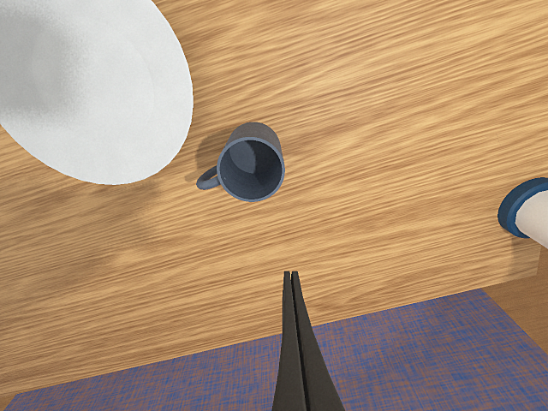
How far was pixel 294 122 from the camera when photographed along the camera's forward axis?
1.115 ft

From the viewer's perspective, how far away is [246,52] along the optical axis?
1.001 ft

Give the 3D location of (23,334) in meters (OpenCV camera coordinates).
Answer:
(-0.448, 0.230, 0.489)

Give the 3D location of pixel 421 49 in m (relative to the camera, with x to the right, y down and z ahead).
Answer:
(0.167, -0.176, 0.309)

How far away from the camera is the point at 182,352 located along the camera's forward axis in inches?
20.55

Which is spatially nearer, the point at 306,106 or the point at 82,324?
the point at 306,106

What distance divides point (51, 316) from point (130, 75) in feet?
1.428

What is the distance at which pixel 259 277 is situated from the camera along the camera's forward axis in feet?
1.467

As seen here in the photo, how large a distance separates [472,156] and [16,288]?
2.346ft

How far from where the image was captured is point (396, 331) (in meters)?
0.624

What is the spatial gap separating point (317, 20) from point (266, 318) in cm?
44.8

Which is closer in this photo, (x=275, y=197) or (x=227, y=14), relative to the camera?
(x=227, y=14)

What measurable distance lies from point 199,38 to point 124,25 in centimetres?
7.6

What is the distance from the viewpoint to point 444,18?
29.6 cm

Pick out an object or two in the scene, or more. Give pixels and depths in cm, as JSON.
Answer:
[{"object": "mug", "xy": [248, 164], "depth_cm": 35.8}, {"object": "plate", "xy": [94, 86], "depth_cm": 31.2}]

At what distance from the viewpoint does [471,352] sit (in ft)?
1.781

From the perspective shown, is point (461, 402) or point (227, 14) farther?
point (461, 402)

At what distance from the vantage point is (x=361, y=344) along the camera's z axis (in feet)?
2.038
